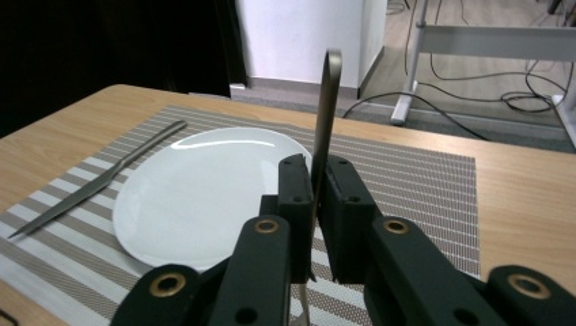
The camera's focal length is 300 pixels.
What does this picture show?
A black robotic gripper holds a thin metal utensil above a wooden table set with a striped placemat, a round plate and a knife.
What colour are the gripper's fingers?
Black
is the surface at [108, 158] closer than 20 cm to the camera
Yes or no?
No.
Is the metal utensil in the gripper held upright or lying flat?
Held upright
Along the viewing direction, how far away is the white plate located at [205, 197]?
30.1 cm.
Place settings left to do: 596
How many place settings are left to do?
There are 596 place settings left to do.
Looking at this photo, what's the depth of the surface at [235, 75]?
202.3 cm.
